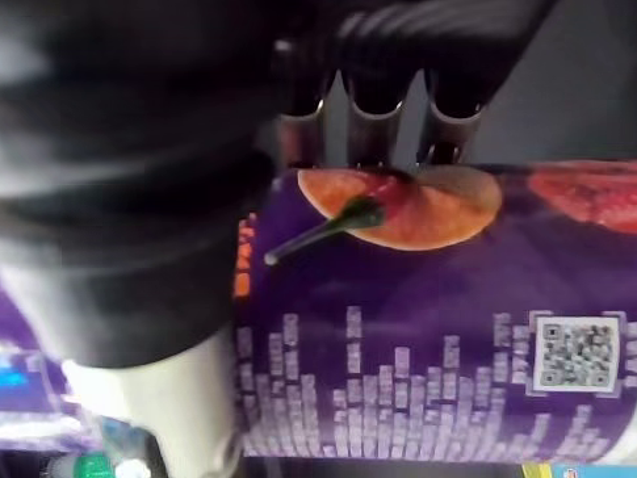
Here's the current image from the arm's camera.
Input: What's nearer the camera in this picture, the spot at x=554, y=447 or the spot at x=212, y=226?
Output: The spot at x=212, y=226.
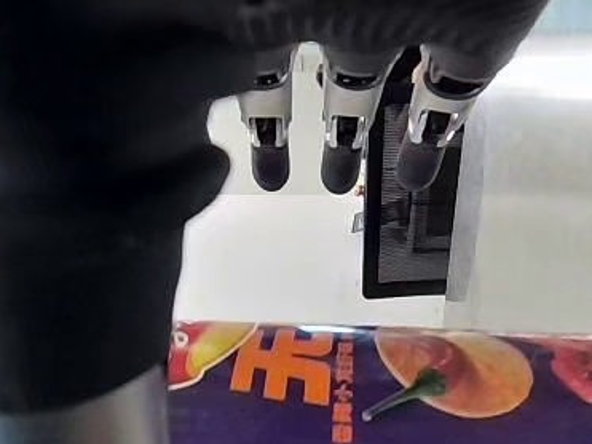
Input: What's nearer the camera in this picture, the spot at x=527, y=392 or the spot at x=166, y=342?
Output: The spot at x=166, y=342.
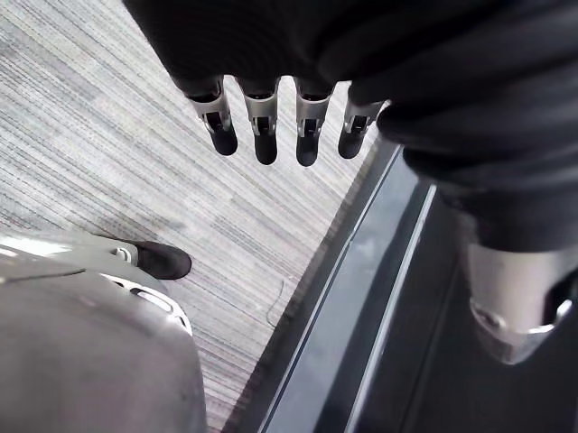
Input: What's nearer the camera in this picture, the spot at x=45, y=159 or the spot at x=155, y=304?
Output: The spot at x=155, y=304.
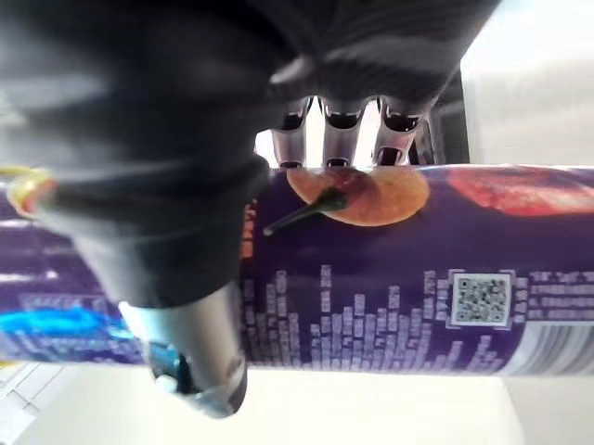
Input: What's nearer the camera in this picture, the spot at x=220, y=251 or the spot at x=379, y=162?
Output: The spot at x=220, y=251.
